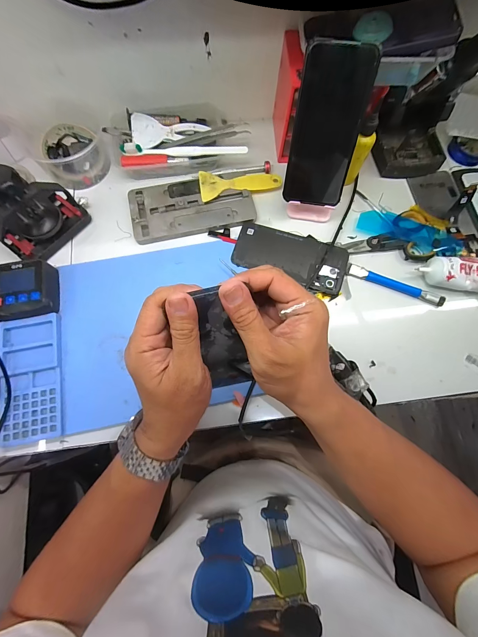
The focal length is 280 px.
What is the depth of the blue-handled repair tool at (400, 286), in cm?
39.5
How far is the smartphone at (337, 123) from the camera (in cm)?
34.3
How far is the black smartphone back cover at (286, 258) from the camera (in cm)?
40.3
